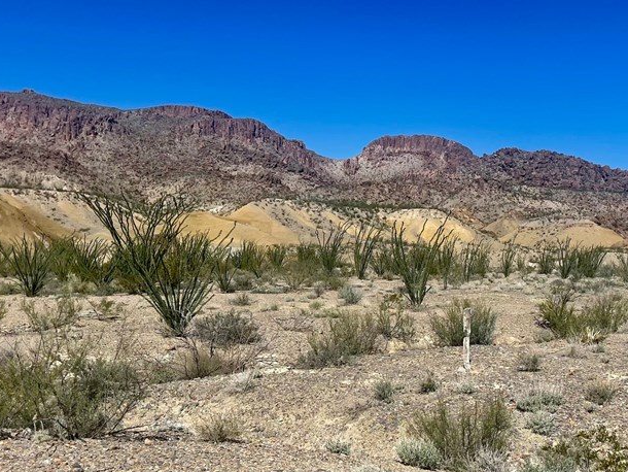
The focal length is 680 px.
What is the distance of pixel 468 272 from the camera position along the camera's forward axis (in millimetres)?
26338

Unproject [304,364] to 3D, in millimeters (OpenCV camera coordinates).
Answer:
(-148, 2083, 11075)

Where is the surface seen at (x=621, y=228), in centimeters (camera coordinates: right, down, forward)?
(3191, -86, 6812)

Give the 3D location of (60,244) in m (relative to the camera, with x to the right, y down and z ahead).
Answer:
(-8.96, 0.37, 25.76)

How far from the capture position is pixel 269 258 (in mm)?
30033

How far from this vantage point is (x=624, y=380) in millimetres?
9189

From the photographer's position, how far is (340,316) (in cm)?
1479

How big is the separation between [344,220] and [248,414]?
5262 cm

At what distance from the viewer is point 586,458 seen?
17.8ft

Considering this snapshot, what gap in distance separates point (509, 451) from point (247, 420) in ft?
10.6

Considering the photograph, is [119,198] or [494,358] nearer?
[494,358]

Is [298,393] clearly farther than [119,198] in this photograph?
No

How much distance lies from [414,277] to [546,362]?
8.85 metres

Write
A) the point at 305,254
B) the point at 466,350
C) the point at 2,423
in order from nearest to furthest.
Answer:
the point at 2,423 → the point at 466,350 → the point at 305,254

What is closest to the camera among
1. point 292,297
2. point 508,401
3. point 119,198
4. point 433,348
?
point 508,401

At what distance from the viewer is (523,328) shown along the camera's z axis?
1444 centimetres

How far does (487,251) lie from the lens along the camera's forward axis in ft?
105

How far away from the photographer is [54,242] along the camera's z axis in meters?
26.8

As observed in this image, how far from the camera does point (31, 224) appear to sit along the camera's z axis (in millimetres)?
46557

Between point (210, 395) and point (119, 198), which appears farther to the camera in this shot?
point (119, 198)

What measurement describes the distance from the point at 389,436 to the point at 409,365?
3109 mm

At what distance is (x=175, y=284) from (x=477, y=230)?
52644 mm

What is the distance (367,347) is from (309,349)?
1.05m
